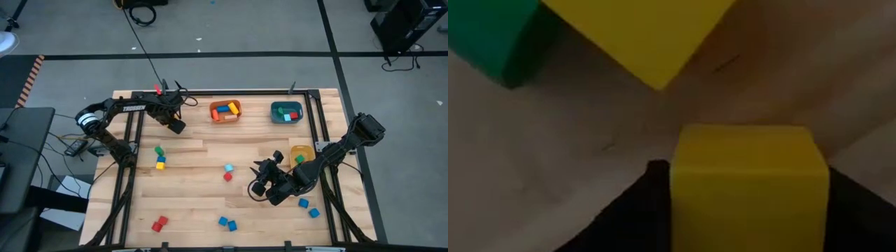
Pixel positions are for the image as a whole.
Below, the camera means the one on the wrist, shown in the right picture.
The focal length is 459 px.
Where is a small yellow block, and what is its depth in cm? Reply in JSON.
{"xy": [747, 209], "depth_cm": 8.4}
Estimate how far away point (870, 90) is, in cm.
10.1
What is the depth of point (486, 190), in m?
0.118
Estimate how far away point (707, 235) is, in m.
0.085
